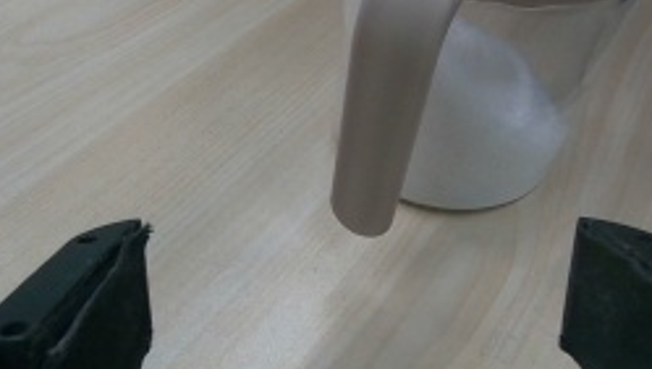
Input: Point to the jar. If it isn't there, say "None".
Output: (493, 92)
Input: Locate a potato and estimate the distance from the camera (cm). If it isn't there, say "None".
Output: None
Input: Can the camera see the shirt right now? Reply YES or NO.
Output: NO
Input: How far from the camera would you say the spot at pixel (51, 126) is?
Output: Approx. 20.5 cm
